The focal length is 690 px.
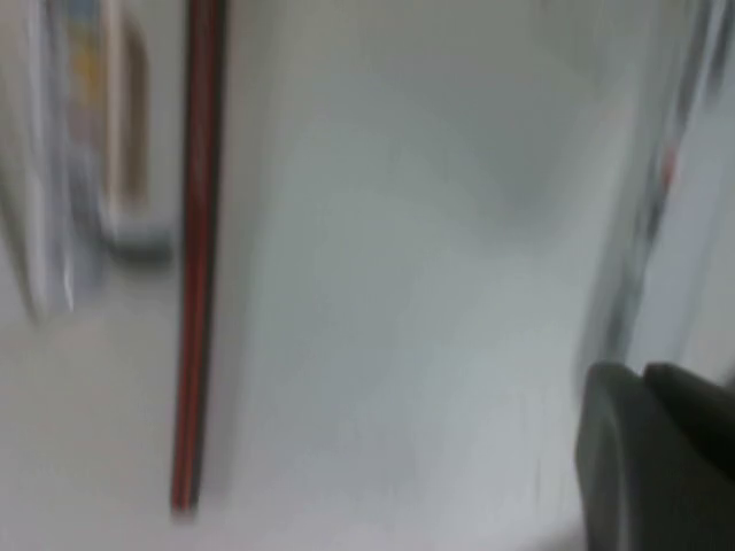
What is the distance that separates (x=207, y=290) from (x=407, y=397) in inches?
2.05

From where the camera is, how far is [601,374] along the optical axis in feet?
0.360

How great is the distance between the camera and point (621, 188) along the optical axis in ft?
0.463

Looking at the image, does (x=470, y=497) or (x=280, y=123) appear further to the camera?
(x=470, y=497)

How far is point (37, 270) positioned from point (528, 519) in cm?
12.9

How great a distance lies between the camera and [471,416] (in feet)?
0.531

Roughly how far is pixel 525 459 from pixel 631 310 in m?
0.043

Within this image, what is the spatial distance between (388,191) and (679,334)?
0.070 meters

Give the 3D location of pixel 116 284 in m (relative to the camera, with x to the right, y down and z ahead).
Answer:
(-0.053, 0.000, 0.154)

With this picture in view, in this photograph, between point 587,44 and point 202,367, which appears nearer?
point 587,44

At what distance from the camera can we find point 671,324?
0.494ft

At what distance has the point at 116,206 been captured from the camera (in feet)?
0.491

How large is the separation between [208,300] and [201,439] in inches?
1.46

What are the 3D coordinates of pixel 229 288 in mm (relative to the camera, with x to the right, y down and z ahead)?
(-29, 1, 154)

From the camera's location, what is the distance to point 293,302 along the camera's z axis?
0.156 m

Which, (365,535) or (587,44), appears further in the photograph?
(365,535)

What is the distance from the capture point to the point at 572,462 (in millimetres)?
165

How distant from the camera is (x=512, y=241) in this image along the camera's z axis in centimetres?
14.7

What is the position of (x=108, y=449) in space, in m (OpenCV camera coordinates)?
(-0.062, 0.041, 0.173)

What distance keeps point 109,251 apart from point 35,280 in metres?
0.020

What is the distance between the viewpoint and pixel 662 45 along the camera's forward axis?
0.430ft
